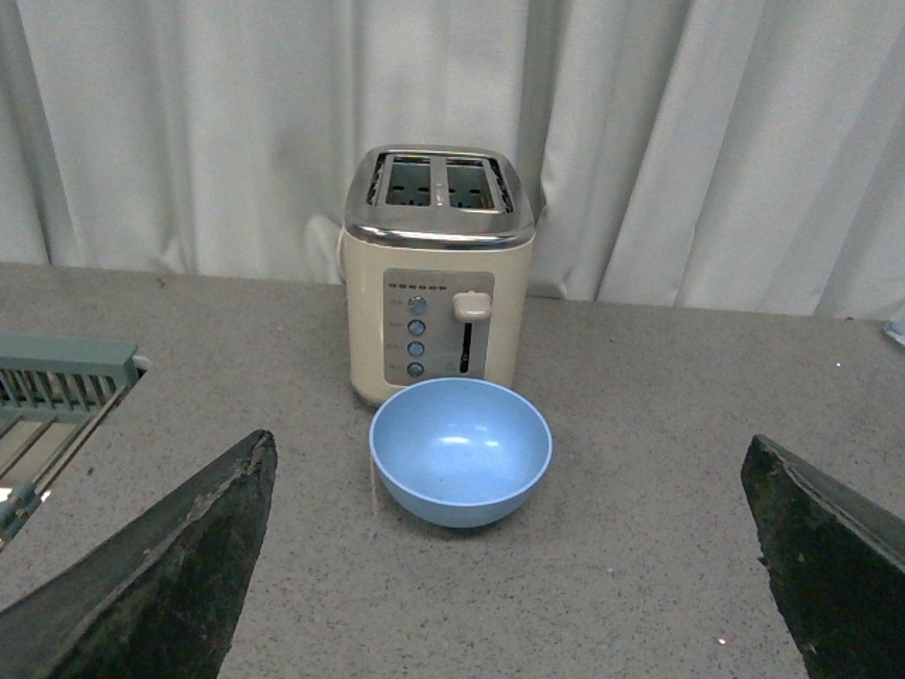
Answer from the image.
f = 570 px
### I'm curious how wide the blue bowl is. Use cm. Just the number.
13.1

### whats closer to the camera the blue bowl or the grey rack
blue bowl

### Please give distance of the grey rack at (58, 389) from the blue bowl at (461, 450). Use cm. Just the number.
44.5

